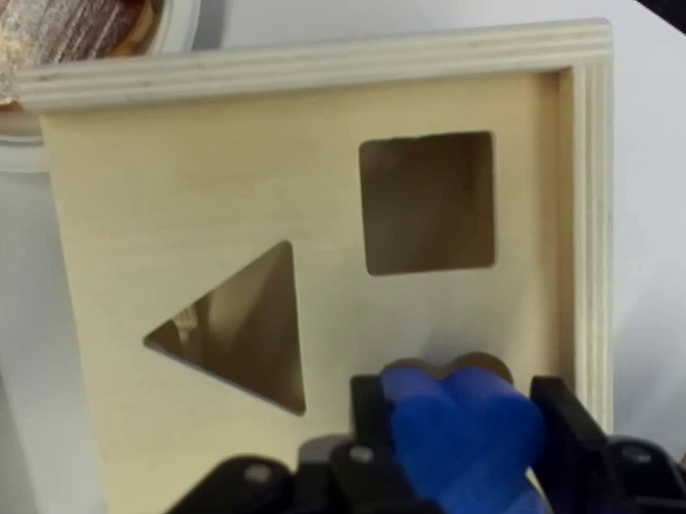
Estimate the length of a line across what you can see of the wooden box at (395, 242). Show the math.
Actual span ≈ 13.9 cm
Endpoints: (74, 309), (610, 198)
Apparent span = √((610 − 74)² + (309 − 198)²) = 547 px
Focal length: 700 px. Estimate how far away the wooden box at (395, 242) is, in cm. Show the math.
Distance from the camera = focal length × actual span ÷ apparent span = 700 × 13.9 ÷ 547 = 17.8 cm
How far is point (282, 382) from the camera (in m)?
0.19
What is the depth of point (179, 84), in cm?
16.1
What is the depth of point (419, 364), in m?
0.19
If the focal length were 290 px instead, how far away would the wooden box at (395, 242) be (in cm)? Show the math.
Distance from the camera = focal length × actual span ÷ apparent span = 290 × 13.9 ÷ 547 = 7.4 cm
